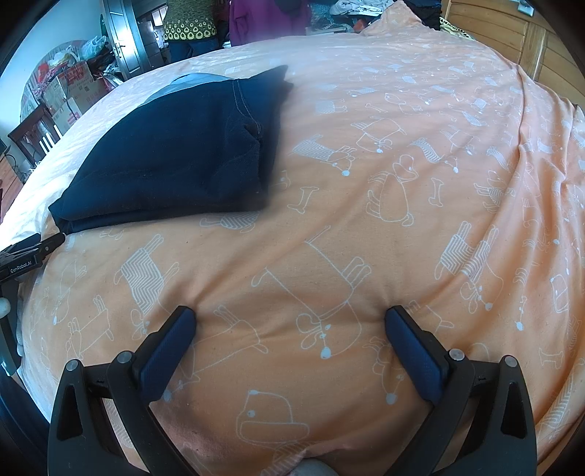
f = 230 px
Where in the image do you see any garment, and how far from the camera (in cm)?
(182, 154), 14.3 cm

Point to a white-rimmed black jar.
no white-rimmed black jar in view

what depth is the bedspread at (402, 182) at
Give it in cm.
13.2

Depth estimate for pixel (300, 213), please. Give it in cm.
12.6

